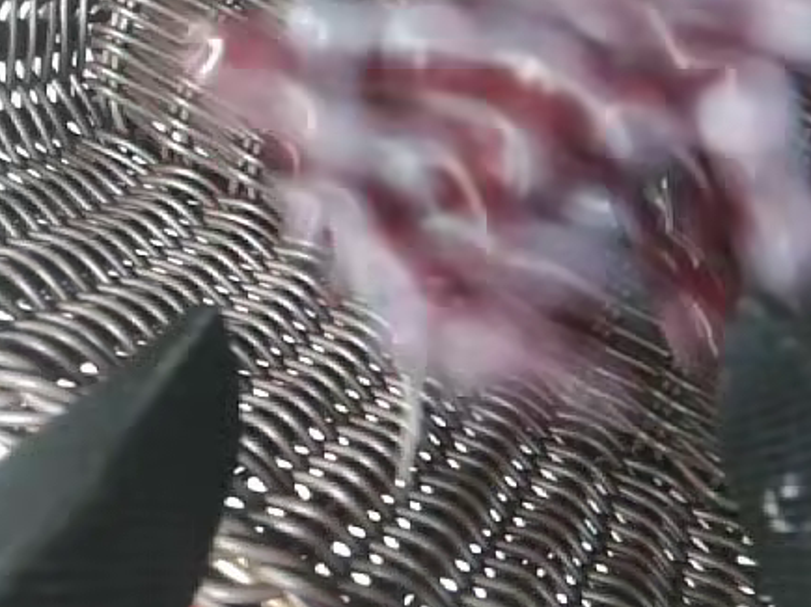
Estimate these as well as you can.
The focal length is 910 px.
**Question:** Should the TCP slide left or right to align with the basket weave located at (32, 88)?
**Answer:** Left.

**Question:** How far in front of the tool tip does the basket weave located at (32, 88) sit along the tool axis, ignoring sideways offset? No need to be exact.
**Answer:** 17 centimeters.

